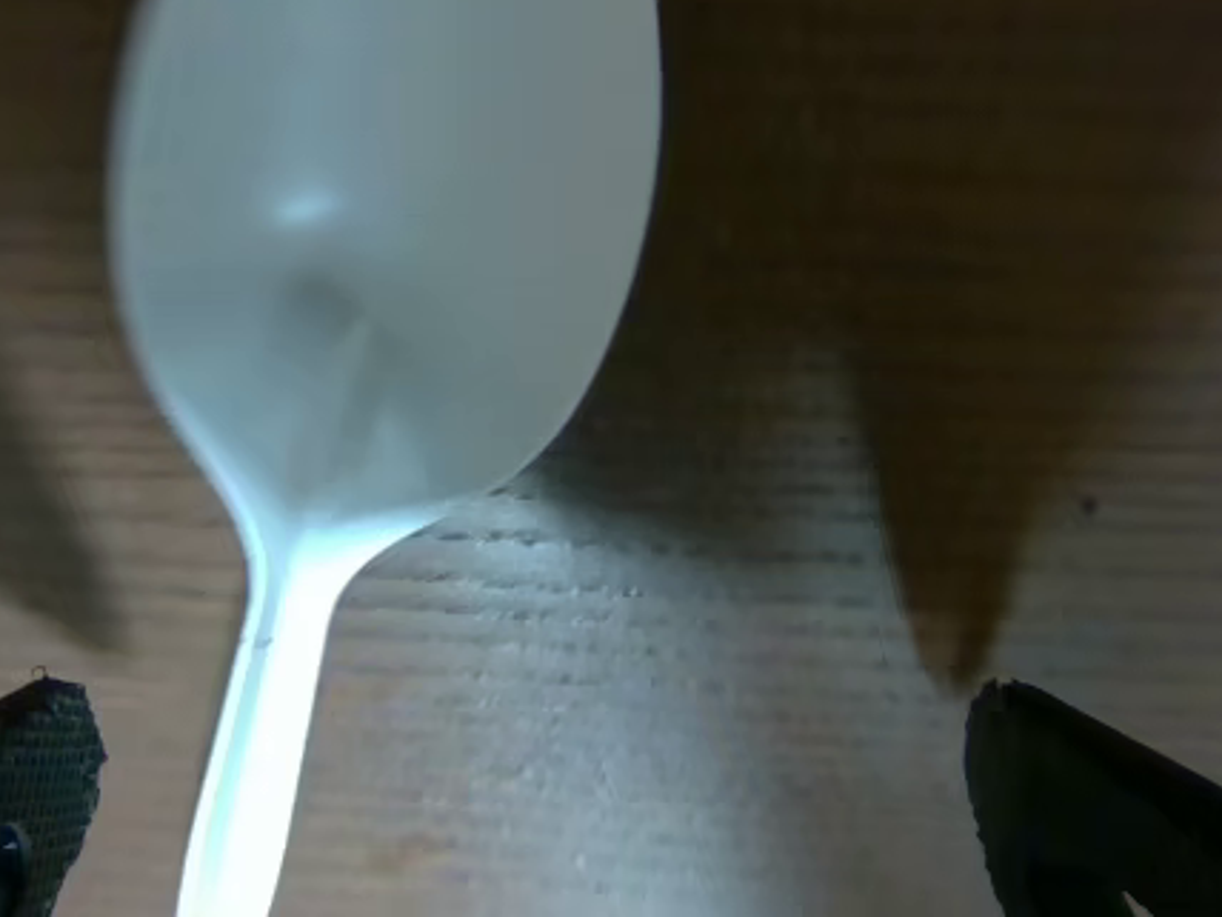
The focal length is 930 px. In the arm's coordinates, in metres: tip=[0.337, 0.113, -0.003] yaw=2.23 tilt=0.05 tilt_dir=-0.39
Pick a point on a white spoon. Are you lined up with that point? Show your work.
White spoon: pixel (389, 118)
Spot straight below the gripper: (515, 677)
Gap right in the picture ~ -0.010 m
Gap up in the picture ~ 0.060 m
Picture right, in the arm's axes = (cos(yaw), sin(yaw)) = (cos(2.23), sin(2.23)) = (-0.612, 0.790)
Picture up, in the arm's axes = (-sin(yaw), cos(yaw)) = (-0.790, -0.612)
Move = gap right * picture right + gap up * picture up = -0.010 * (-0.612, 0.790) + 0.060 * (-0.790, -0.612) = (-0.041, -0.045) m
Goal = tip + move = (0.337, 0.113) + (-0.041, -0.045) = (0.296, 0.068) m
Distance to move = sqrt((-0.041)**2 + (-0.045)**2) = 0.061 m
Lined up (within 0.02 m)? 0.061 >= 0.02, so no
